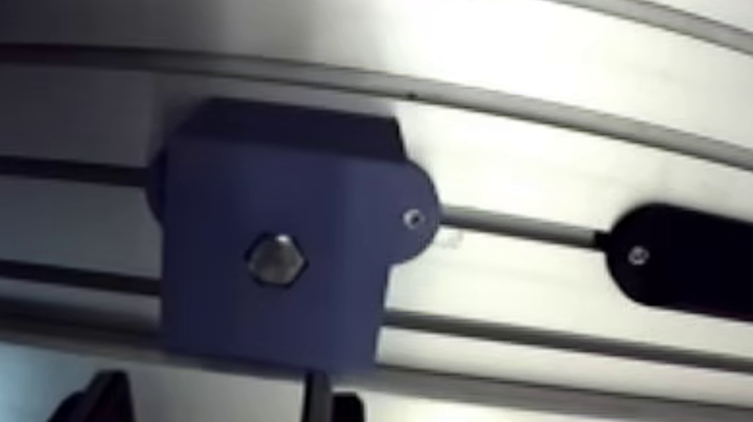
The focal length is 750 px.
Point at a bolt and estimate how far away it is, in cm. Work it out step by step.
Position in the image: (277, 262)
Endpoints: (256, 241), (294, 279)
Size in pixels = √((294 − 256)² + (279 − 241)²) = 54 px
Real size ≈ 1.7 cm
Depth = focal length × real size / size in pixels = 750 × 1.7 / 54 = 23.6 cm
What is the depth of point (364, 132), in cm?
25.2
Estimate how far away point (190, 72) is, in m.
0.278
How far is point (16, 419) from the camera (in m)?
0.341
